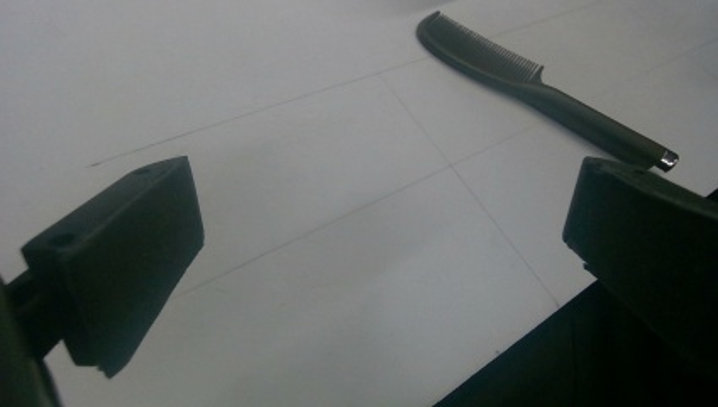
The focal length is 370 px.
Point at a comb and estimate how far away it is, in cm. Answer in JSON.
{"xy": [476, 56], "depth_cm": 29.7}
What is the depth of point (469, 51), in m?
0.30
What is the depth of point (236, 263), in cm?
19.6
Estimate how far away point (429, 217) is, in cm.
22.8
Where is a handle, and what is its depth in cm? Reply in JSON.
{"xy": [624, 143], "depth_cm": 26.2}
